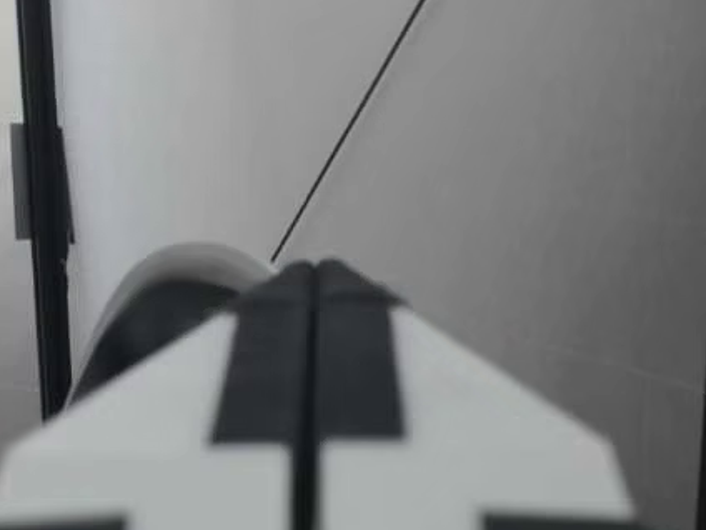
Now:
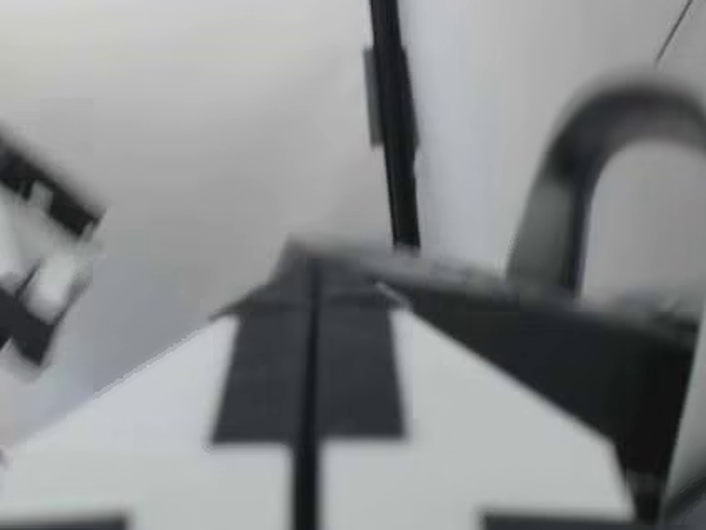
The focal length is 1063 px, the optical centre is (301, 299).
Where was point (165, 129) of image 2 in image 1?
out of view
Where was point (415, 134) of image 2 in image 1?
[68, 227]
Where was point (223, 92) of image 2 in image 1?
out of view
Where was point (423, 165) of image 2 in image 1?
[75, 266]
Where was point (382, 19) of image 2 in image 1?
[34, 92]
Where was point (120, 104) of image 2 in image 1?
out of view
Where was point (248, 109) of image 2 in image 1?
out of view
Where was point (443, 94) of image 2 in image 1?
[98, 186]
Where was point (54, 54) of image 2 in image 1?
out of view
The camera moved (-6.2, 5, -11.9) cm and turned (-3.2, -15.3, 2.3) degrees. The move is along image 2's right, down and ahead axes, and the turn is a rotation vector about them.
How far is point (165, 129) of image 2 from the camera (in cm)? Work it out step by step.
Same point in image 1: out of view, so can't triangulate
Depth by eye ≈ 102.7 cm
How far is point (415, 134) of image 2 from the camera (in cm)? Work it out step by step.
Same point in image 1: (68, 227)
Lens distortion: small
Without the rotation = (68, 227) rotated by (3.2, 15.3, -2.3) degrees = (351, 173)
Shift in x = 351 - 415 = -64 px
Pixels from centre = 351 - 301 = 50 px
Depth = (focal length × move right - pixels from centre × move ahead) / shift = (1063 × (-6.2) - 50 × (-11.9)) / (-64) = (-6590.6 - (-595)) / (-64) = -5995.6 / (-64) = 93.7 cm
